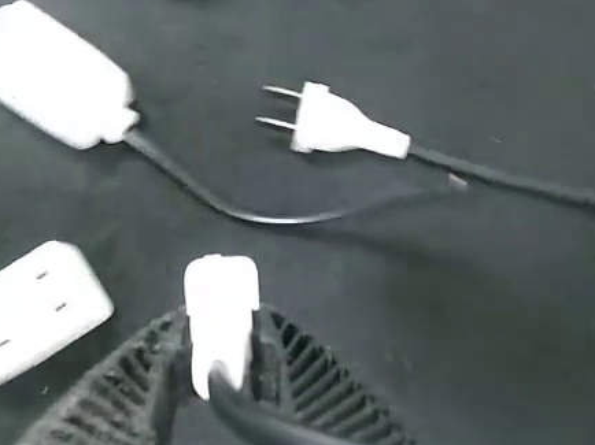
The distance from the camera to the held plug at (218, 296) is 12.9cm.
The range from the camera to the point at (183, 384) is 11.3cm.
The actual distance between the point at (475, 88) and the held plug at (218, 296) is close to 15.6cm.
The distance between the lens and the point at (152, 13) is 24.0cm.
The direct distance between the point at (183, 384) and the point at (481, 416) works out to 13.7cm.
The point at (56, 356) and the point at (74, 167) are 6.8cm apart.
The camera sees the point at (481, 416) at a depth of 21.4cm.
